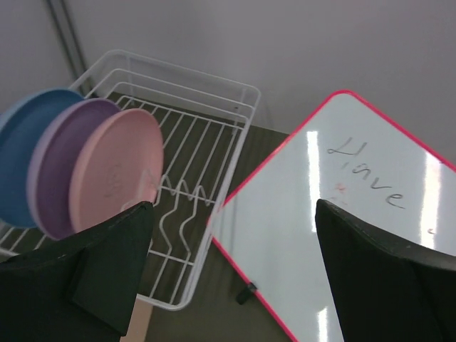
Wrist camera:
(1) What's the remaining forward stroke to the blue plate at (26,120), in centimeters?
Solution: 17.8 cm
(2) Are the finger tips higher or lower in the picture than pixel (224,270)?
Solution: higher
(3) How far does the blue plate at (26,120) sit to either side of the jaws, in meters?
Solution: left 0.252 m
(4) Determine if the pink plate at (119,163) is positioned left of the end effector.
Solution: yes
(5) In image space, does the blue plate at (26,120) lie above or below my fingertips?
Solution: above
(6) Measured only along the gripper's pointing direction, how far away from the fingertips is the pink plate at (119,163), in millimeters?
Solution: 177 mm
